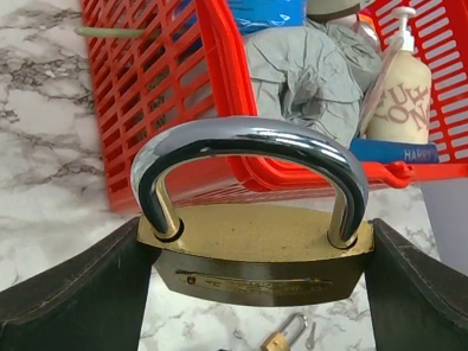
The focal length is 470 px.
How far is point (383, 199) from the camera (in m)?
0.76
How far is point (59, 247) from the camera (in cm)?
39.0
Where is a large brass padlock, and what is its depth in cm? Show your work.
Location: (250, 255)
Edge pixels: (142, 211), (364, 211)
Size in pixels = 364 - 142 = 222 px
Physical size: about 5.5 cm
Depth = focal length * physical size / size in pixels = 470 * 5.5 / 222 = 11.6 cm
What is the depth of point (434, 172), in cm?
39.3
